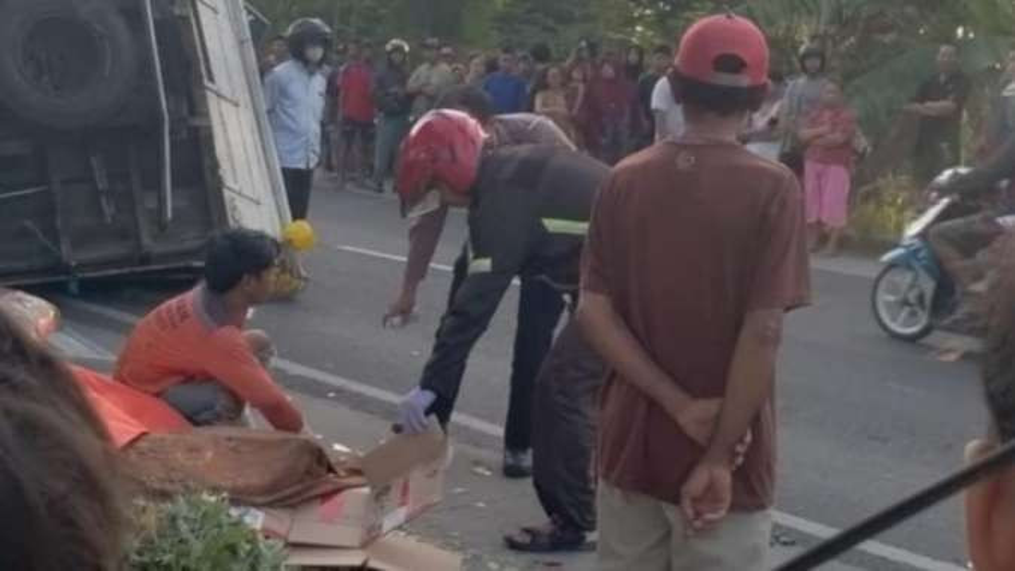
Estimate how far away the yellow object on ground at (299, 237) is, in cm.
1078.9
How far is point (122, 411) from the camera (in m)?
6.12
